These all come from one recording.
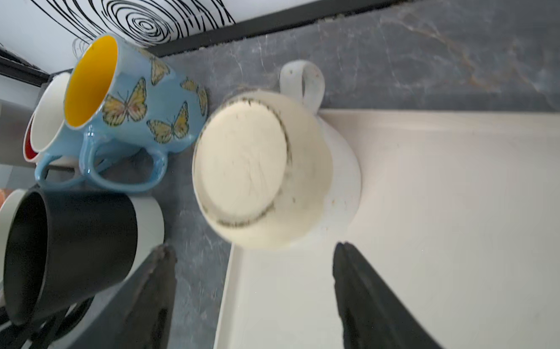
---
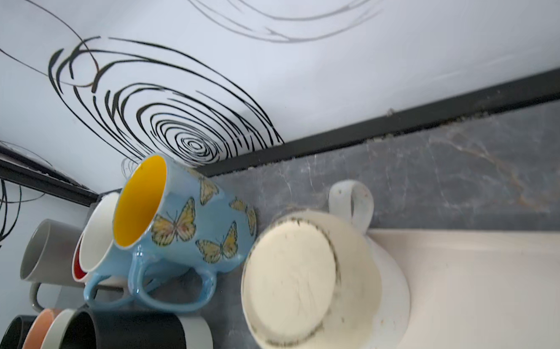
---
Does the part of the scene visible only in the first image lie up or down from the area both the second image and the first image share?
down
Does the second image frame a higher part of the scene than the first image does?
yes
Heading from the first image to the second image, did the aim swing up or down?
up
